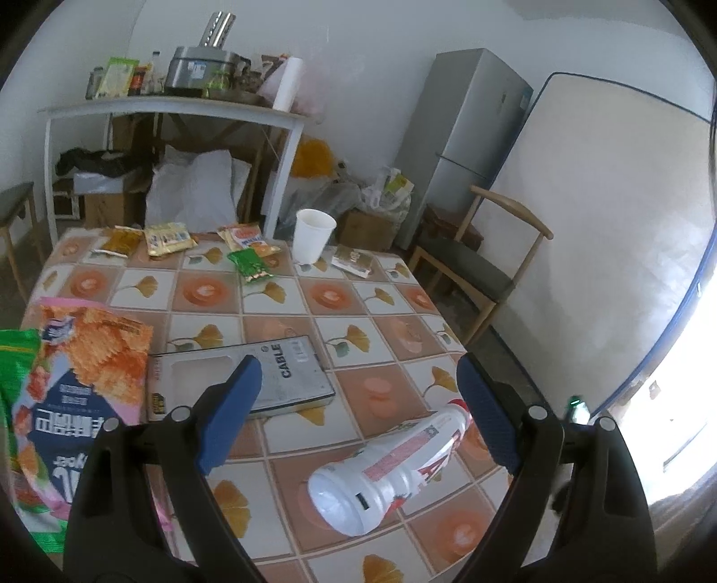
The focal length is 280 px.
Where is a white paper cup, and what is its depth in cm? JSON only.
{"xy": [313, 236], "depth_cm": 46.2}
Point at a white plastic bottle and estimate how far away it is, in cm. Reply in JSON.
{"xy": [390, 467], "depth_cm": 17.1}
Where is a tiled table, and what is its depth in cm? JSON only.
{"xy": [287, 314], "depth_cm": 37.2}
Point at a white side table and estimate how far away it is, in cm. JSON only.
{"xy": [170, 108], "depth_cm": 57.6}
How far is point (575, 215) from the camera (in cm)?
109.8
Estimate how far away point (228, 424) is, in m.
0.076
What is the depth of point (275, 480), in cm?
18.3
